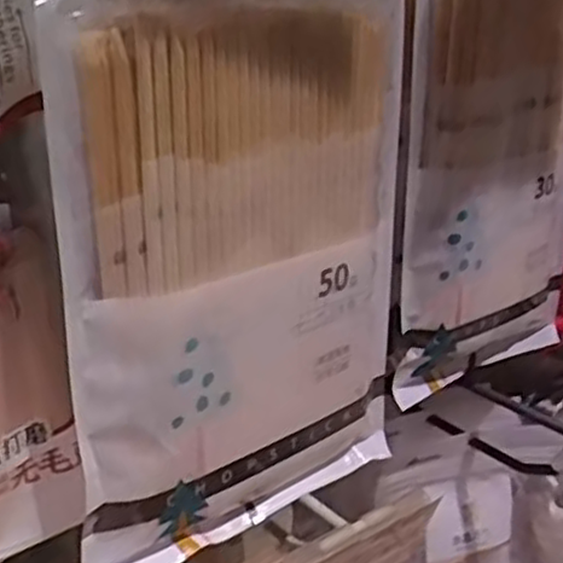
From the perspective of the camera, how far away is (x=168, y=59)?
0.886 ft

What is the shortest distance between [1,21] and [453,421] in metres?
0.361

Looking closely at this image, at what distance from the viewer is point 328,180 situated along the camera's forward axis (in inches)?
13.24

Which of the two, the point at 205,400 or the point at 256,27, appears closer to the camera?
the point at 256,27

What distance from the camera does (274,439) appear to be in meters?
0.363

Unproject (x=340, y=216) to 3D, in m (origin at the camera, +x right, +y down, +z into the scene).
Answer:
(0.025, -0.028, 0.347)

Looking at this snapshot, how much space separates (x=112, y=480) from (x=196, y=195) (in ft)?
0.375

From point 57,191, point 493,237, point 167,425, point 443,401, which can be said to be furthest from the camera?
point 443,401

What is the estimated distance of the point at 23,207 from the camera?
0.962 feet

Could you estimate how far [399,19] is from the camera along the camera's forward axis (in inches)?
13.92

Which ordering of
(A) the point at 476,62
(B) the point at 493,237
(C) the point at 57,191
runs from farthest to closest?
1. (B) the point at 493,237
2. (A) the point at 476,62
3. (C) the point at 57,191

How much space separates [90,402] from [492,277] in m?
0.232

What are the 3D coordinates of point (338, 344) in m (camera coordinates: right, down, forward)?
(0.027, 0.029, 0.374)

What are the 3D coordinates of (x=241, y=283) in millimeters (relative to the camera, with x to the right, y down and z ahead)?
(-16, 1, 319)

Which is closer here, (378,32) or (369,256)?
(378,32)

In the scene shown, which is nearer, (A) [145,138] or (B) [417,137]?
(A) [145,138]

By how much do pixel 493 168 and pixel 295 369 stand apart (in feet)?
0.482

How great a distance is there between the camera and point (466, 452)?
1.650ft

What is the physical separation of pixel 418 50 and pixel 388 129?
1.56 inches

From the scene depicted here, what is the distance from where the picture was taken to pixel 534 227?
0.450m

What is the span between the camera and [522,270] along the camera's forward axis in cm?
45.3

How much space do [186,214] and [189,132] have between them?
0.030 meters

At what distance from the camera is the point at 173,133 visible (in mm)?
281
